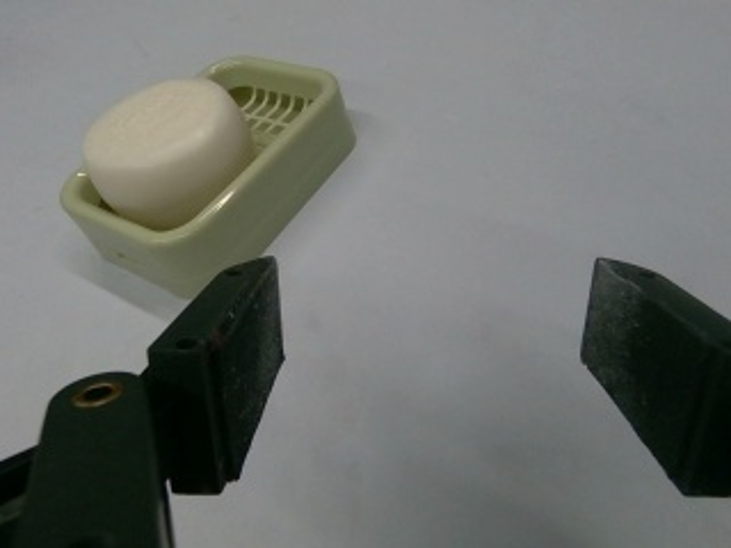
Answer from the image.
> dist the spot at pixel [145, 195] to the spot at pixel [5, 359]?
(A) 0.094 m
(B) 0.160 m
A
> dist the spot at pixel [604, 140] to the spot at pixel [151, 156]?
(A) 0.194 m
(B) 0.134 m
A
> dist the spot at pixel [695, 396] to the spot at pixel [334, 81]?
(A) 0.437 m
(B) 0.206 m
B
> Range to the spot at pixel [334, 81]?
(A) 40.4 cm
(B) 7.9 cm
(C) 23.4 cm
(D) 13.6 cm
C
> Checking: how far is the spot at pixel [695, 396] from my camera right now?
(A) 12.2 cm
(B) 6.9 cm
B
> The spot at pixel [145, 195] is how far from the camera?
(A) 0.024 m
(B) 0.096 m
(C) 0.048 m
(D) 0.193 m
D
